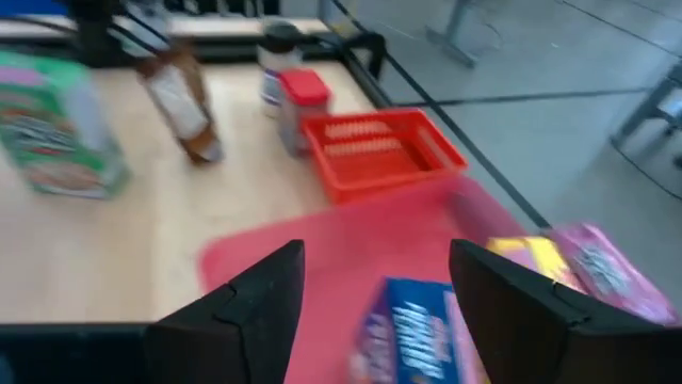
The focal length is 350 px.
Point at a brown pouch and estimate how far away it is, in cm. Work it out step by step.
Position in the image: (168, 70)
Edges: (159, 52), (219, 160)
Apparent size = √((219 - 159)² + (160 - 52)²) = 124 px
True size ≈ 12.2 cm
Distance from the camera = focal length · true size / apparent size = 350 · 12.2 / 124 = 34.4 cm
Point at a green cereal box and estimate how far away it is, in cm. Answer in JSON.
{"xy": [60, 144], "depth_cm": 28.4}
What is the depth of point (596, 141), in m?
2.243
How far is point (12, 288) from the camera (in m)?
0.263
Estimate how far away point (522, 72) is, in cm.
283.6
